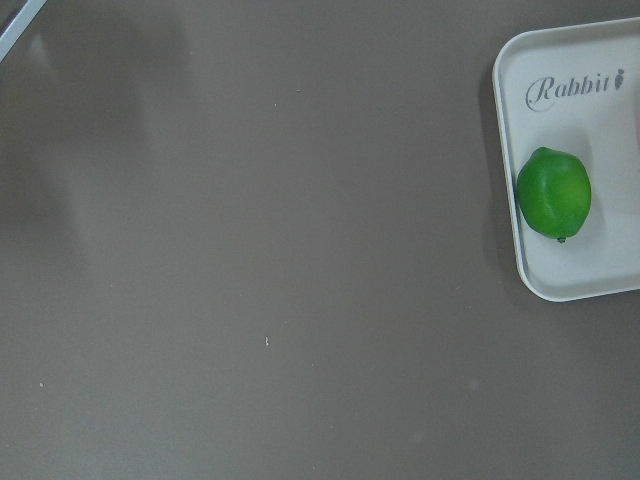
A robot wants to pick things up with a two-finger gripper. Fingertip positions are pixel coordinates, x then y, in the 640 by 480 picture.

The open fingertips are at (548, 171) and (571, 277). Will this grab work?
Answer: No

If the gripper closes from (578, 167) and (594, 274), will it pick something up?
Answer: No

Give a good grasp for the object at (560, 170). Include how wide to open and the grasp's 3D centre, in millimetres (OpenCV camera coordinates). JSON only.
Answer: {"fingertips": [[539, 141], [554, 249]], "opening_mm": 87, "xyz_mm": [179, -37, 369]}

